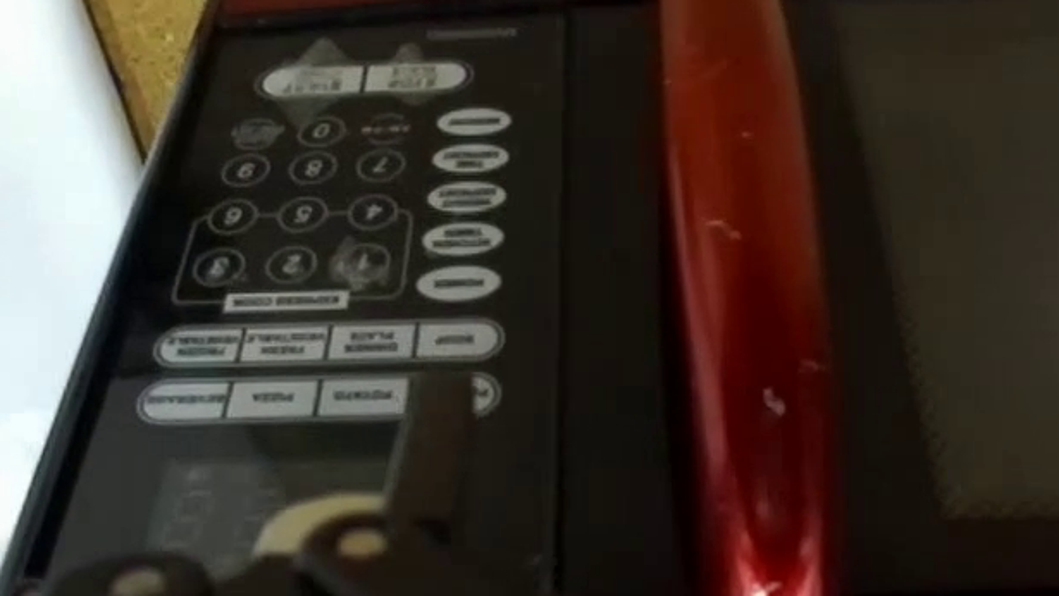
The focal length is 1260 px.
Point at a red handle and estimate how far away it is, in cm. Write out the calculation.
Position in the image: (737, 152)
Endpoints: (681, 296), (824, 284)
Apparent size = √((824 − 681)² + (296 − 284)²) = 144 px
Actual size ≈ 2.4 cm
Distance from the camera = focal length × actual size / apparent size = 1260 × 2.4 / 144 = 21.0 cm
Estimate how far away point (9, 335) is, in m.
0.542
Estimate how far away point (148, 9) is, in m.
0.427
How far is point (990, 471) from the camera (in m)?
0.236
